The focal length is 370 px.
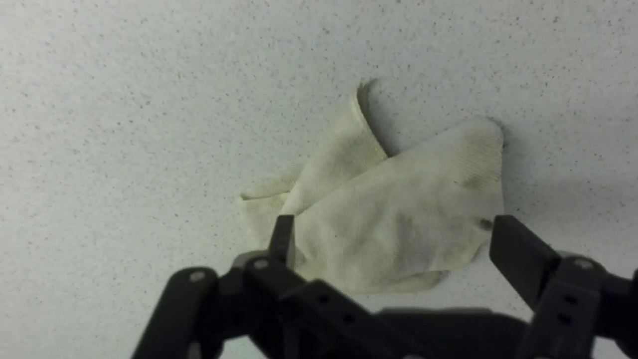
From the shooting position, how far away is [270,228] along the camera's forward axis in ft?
0.970

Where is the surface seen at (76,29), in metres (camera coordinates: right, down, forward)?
(-0.163, -0.101, 0.245)

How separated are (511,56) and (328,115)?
128 mm

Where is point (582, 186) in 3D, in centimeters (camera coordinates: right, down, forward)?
(20.1, 0.4, 28.0)

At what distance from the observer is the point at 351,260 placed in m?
0.253

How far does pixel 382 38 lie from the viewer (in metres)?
0.241

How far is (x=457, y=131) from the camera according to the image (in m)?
0.249

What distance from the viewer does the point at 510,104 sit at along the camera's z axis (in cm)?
25.7

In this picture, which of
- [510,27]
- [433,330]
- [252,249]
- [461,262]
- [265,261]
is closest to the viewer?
[433,330]

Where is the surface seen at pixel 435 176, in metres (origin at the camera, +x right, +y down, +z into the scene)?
(0.078, -0.003, 0.246)

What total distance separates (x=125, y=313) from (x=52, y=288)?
68 millimetres

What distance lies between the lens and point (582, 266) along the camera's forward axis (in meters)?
0.114

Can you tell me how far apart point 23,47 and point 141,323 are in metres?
0.252

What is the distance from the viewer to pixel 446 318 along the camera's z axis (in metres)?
0.094

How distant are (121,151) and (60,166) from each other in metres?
0.053

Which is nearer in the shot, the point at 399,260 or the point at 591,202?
the point at 399,260

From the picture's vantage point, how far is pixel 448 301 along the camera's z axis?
12.96 inches

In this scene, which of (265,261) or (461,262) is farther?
(461,262)

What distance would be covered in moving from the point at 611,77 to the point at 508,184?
0.096 meters

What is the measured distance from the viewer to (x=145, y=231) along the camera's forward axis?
1.011 feet

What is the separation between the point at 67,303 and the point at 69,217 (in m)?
0.098

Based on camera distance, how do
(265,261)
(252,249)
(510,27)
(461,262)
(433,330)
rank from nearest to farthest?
1. (433,330)
2. (265,261)
3. (510,27)
4. (461,262)
5. (252,249)

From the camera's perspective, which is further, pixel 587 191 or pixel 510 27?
pixel 587 191
